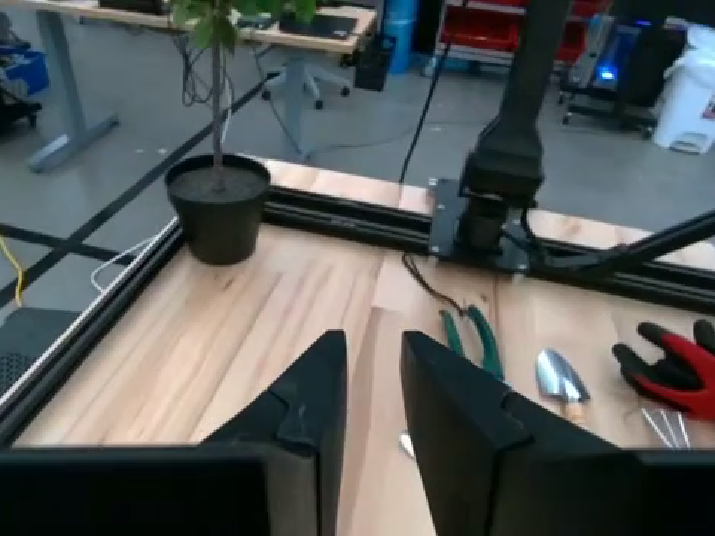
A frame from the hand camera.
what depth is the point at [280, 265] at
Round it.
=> around 59 cm
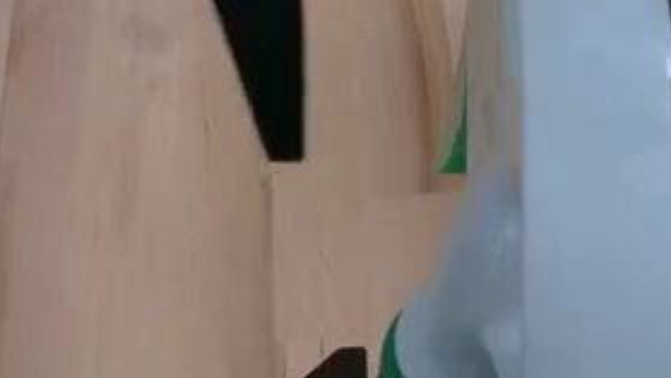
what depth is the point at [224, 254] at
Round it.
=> around 37 cm
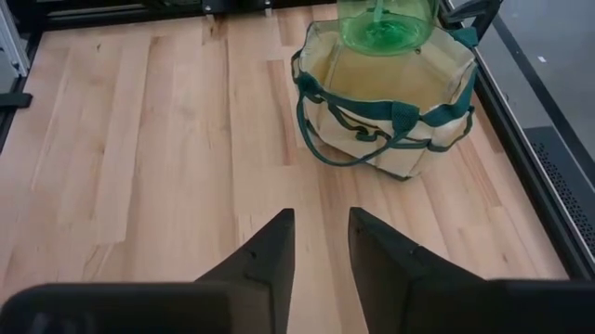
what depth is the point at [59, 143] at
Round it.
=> around 44 cm
